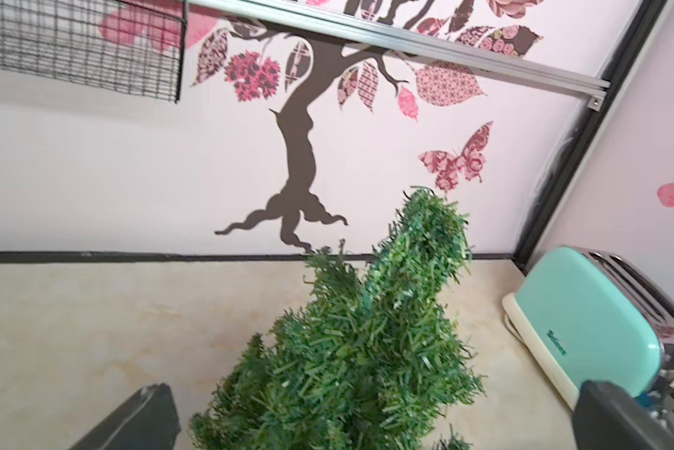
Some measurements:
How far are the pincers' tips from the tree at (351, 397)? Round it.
Right now, the tree at (351, 397) is 10 inches from the gripper tips.
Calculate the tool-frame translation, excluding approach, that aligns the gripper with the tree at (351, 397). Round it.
Aligning the claw with the tree at (351, 397) in the end effector's frame takes 1 inch left and 8 inches down.
